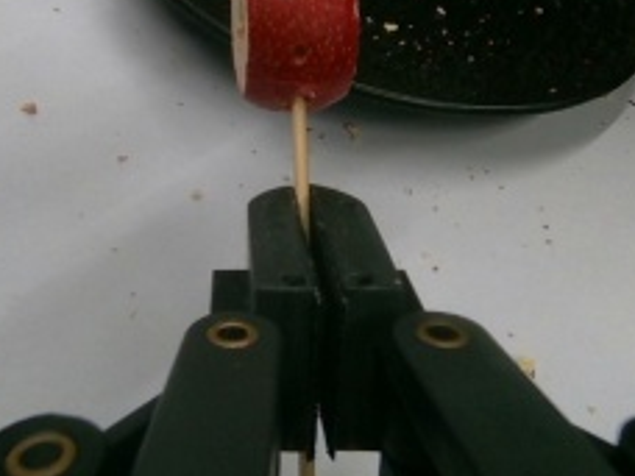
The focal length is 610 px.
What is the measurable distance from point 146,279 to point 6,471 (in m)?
0.098

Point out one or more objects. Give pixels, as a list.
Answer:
- skewer [296,154]

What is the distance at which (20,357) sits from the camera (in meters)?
0.127

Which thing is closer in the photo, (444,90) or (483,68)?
(444,90)

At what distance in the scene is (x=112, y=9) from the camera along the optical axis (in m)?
0.198

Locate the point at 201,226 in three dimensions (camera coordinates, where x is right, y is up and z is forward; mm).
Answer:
(-31, 3, 159)

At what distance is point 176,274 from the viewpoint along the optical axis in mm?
149

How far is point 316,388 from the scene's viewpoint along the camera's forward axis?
3.11 inches

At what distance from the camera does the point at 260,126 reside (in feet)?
0.605

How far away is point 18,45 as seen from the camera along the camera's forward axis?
0.584 feet

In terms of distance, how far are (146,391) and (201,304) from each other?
0.082ft

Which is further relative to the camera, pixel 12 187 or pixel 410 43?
pixel 410 43

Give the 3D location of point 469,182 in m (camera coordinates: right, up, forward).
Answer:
(0.046, 0.017, 0.193)

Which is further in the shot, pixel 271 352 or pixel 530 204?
pixel 530 204

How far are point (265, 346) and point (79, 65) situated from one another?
149 millimetres

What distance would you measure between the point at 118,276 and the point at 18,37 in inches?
3.72

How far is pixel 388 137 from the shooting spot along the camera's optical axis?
7.69 inches

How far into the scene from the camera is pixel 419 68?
19.7 centimetres
